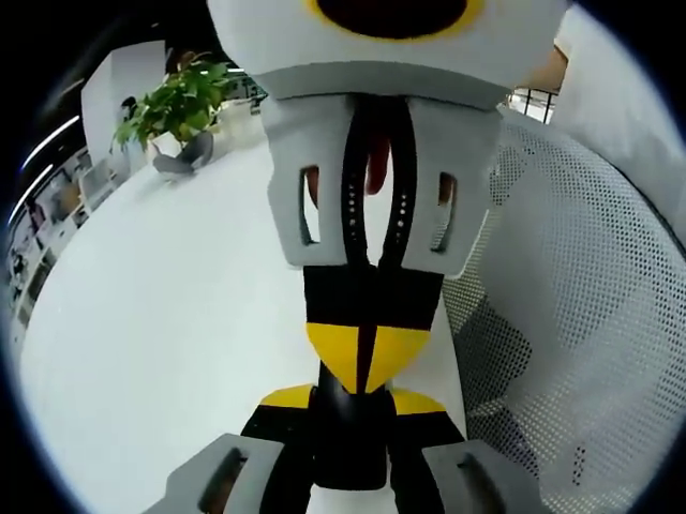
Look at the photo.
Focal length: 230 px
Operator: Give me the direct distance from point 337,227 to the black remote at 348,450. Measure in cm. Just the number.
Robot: 10
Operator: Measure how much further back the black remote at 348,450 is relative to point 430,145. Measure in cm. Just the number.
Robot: 2
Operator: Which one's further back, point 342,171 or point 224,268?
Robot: point 224,268
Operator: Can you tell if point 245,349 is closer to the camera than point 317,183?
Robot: No.
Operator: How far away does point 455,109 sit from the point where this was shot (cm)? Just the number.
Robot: 6
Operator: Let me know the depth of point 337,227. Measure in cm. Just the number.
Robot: 8
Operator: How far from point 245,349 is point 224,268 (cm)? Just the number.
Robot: 9
